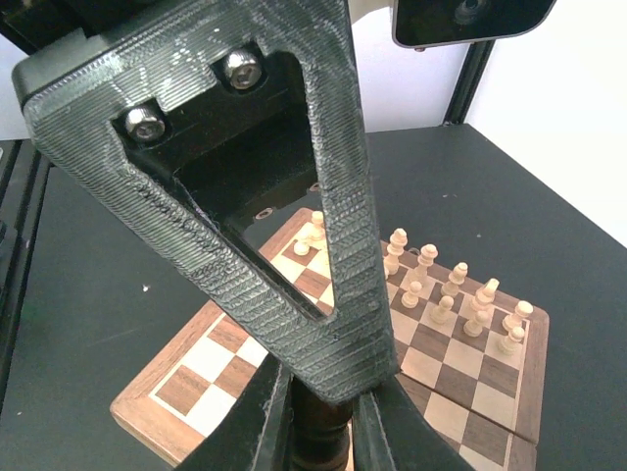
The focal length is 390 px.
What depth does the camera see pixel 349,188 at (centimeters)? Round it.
7 centimeters

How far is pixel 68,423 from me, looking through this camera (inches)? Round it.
11 inches

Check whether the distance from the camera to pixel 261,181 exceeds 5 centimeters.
yes

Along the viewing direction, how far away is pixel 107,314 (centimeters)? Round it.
36 centimeters

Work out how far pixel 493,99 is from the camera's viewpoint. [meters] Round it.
0.71 meters

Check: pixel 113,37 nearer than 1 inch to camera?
no

